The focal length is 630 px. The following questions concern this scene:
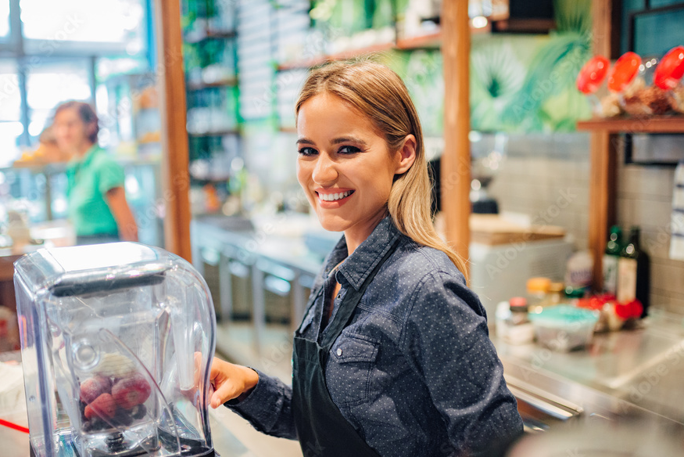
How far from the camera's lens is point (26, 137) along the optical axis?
87.5 inches

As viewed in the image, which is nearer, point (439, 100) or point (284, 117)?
point (439, 100)

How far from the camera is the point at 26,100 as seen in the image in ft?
7.36

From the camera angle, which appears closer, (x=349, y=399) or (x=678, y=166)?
(x=349, y=399)

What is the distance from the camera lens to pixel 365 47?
13.3ft

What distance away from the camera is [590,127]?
2.53 meters

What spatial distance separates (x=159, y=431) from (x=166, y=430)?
13 millimetres

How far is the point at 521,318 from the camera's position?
257 cm

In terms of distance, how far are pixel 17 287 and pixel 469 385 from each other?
0.87 meters

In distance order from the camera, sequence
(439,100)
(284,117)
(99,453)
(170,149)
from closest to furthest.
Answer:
1. (99,453)
2. (170,149)
3. (439,100)
4. (284,117)

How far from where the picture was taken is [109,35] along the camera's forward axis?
8.43ft

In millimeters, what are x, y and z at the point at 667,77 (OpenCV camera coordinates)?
(1122, -522, 2159)

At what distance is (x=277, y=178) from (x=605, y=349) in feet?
12.5

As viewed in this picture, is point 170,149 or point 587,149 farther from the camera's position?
point 587,149

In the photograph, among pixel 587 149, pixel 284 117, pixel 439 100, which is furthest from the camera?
pixel 284 117

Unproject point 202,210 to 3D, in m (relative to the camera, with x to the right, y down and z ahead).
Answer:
(-1.30, -0.16, 5.81)

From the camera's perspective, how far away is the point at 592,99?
2.53 metres

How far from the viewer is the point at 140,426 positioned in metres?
1.07

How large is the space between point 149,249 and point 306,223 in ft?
11.3

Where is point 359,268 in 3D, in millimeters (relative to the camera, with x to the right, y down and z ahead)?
(34, 79, 1253)

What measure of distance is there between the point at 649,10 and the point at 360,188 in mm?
2096

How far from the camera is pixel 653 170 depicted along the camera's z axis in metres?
2.73

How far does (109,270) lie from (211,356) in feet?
0.81
